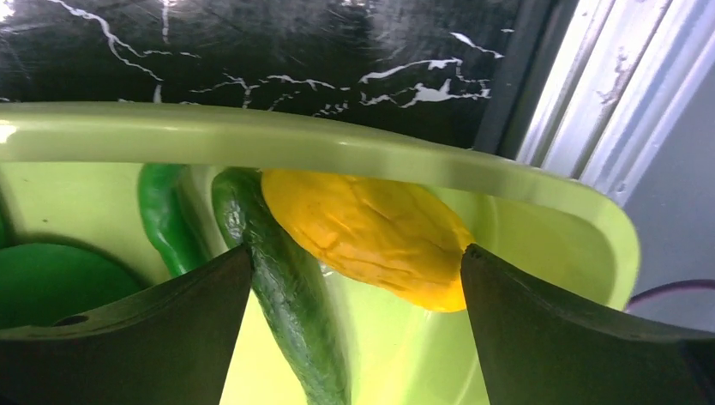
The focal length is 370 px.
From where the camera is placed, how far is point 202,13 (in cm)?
12.6

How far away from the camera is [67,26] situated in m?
0.120

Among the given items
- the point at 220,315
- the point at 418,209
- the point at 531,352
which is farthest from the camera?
the point at 418,209

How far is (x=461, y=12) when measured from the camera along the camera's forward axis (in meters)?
0.144

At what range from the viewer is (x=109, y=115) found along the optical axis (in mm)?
64

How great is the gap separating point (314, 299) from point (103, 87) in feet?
0.380

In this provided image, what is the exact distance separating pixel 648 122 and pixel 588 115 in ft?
0.129

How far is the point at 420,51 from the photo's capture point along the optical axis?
14.8 cm

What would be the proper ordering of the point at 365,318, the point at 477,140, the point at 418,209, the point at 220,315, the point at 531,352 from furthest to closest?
the point at 365,318 > the point at 477,140 > the point at 418,209 > the point at 220,315 > the point at 531,352

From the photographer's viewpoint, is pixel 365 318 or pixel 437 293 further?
pixel 365 318

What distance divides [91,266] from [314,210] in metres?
0.099

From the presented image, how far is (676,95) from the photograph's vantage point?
0.621 ft

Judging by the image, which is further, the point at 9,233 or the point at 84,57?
the point at 9,233

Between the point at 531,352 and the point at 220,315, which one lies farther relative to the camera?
the point at 220,315

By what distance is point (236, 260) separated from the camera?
0.131 metres

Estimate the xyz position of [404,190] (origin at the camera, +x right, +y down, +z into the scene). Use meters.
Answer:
(0.018, -0.004, 0.141)

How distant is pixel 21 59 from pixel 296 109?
0.297ft

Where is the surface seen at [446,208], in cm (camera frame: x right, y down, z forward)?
(3.6, 0.3, 14.9)

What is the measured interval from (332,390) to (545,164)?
0.537 ft

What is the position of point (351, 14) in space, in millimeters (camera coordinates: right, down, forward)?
(-2, -69, 136)

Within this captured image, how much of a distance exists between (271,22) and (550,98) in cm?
13.2

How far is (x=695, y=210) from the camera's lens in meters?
0.245

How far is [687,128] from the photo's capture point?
0.203m
